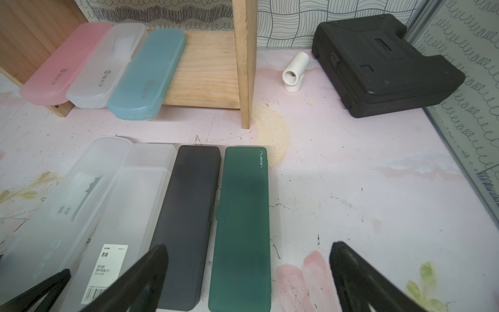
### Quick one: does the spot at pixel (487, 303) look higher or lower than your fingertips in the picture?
lower

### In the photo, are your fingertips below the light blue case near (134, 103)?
yes

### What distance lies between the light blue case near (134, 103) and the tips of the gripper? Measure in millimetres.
263

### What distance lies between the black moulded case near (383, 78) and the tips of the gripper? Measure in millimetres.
357

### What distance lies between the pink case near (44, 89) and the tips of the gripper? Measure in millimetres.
401

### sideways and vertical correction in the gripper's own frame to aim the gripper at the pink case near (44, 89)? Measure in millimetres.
left by 327 / up by 48

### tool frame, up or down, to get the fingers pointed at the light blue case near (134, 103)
up

